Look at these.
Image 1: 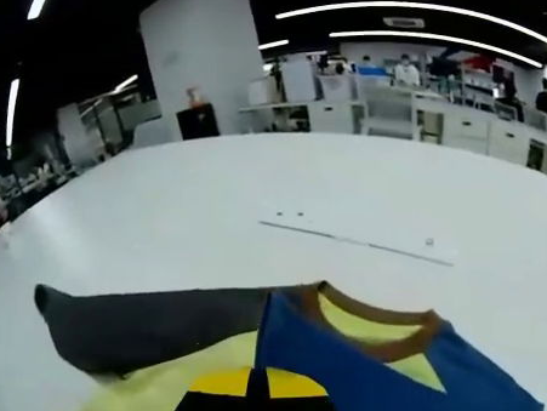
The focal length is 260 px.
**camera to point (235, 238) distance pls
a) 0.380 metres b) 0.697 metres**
a

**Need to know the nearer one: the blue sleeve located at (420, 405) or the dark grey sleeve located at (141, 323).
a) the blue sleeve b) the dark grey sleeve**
a

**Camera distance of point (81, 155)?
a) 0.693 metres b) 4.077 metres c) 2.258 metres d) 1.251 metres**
b

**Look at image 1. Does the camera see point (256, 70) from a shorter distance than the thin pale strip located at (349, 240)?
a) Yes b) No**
b

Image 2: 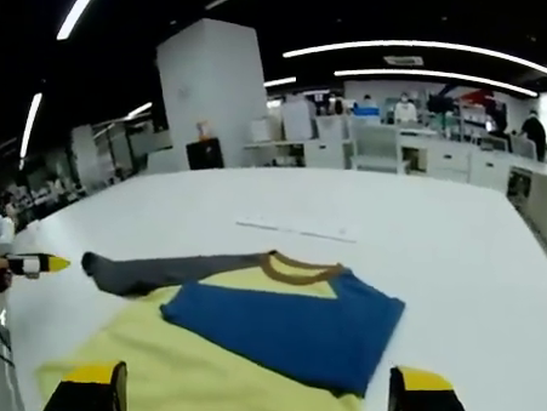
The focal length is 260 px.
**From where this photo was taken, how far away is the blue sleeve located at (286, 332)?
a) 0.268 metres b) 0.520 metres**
a

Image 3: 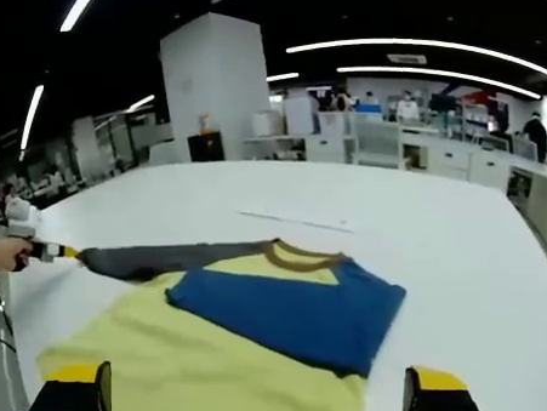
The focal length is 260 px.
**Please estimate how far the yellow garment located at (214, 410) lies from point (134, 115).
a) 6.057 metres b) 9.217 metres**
a

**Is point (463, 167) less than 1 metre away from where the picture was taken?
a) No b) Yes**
a

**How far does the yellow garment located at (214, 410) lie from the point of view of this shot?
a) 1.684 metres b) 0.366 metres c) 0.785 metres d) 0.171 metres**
d

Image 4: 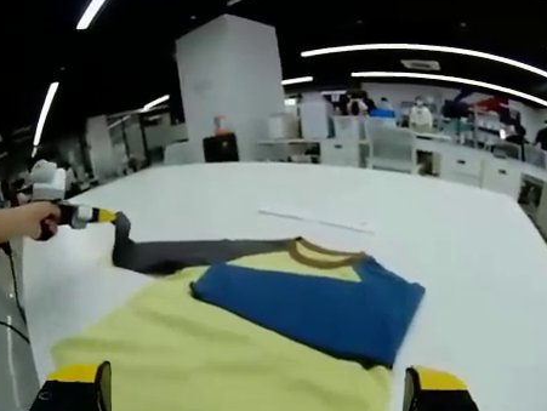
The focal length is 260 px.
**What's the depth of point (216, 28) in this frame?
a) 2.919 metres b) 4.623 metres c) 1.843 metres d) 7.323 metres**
a

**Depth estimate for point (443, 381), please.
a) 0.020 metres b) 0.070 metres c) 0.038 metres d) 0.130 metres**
b

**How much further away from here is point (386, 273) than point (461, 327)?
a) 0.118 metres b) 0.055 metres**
a

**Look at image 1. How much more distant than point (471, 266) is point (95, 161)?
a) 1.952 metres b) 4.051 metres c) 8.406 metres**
b

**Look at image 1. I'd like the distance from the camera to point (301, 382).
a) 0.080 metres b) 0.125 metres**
a

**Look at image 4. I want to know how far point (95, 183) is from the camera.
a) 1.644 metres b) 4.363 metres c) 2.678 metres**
b

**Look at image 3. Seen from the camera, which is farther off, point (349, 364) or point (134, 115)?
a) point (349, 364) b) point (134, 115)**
b

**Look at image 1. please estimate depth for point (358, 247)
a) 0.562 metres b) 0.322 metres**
b

